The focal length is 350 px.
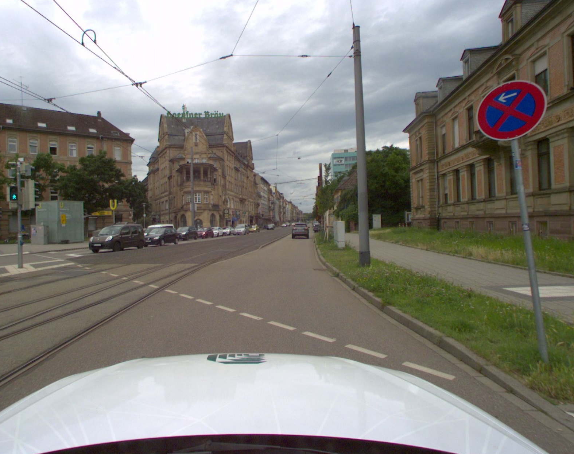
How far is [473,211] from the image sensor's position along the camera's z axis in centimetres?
2796

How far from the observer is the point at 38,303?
6.45 metres

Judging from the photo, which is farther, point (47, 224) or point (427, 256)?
point (47, 224)

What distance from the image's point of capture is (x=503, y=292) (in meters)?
7.55

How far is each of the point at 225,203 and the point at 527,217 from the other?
60.0m

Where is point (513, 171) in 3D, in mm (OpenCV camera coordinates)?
(12915, -3237, 23223)

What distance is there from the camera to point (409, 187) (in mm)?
48822

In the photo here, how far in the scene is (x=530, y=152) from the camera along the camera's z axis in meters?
20.9

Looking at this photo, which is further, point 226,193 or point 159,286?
point 226,193

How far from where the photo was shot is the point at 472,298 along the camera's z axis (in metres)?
6.77

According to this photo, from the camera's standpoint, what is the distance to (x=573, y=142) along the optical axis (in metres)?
18.1

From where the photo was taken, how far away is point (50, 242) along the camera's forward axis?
100 ft

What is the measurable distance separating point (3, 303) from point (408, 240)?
19763 mm

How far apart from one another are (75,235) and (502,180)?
35.2 m

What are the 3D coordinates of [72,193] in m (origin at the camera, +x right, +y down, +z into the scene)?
(-26.58, -4.03, 39.70)

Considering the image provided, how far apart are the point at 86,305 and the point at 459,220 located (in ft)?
96.5

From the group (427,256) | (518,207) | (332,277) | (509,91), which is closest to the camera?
(509,91)

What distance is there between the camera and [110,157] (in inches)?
2034

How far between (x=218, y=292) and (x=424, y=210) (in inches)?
1251

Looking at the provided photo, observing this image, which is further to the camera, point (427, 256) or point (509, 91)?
point (427, 256)

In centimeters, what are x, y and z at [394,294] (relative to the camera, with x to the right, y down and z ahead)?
(192, 124, 707)

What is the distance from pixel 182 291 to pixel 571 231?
18068 millimetres

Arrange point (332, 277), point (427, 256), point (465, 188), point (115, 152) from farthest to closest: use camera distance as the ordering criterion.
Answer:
1. point (115, 152)
2. point (465, 188)
3. point (427, 256)
4. point (332, 277)
